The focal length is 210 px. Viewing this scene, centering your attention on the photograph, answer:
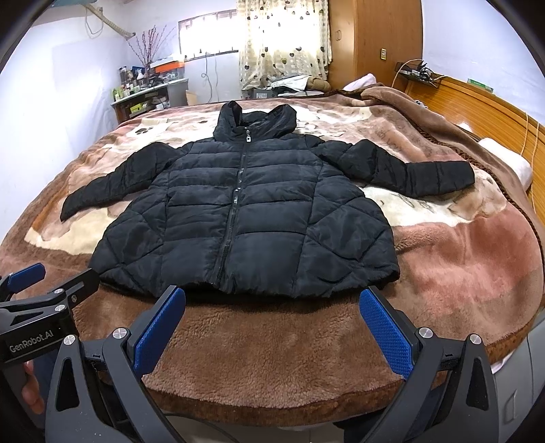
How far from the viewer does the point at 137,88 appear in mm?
1494

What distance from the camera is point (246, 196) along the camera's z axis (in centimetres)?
39.3

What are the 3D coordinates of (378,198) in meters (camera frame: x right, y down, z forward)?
(0.233, -0.065, 0.414)

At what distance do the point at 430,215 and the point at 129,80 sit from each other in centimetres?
269.2

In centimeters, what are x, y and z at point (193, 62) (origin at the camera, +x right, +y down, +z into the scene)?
(-82.7, -175.4, 157.9)

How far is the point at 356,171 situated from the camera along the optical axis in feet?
1.491

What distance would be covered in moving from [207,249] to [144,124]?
1.146m

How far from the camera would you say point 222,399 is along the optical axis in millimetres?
168

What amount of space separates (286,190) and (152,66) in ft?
7.421

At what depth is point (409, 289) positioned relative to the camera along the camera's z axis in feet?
0.810

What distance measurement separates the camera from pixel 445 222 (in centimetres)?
34.6

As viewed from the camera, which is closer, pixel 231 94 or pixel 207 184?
pixel 207 184

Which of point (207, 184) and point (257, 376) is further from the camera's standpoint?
point (207, 184)

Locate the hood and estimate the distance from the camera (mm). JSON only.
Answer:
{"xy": [254, 118], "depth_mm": 736}

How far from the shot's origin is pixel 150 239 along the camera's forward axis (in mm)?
329

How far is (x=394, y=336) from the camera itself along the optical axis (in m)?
0.069

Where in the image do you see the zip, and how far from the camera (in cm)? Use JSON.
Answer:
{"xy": [235, 201], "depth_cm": 38.5}

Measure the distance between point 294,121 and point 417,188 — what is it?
16.73 inches

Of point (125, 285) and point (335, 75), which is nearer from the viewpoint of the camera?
point (125, 285)
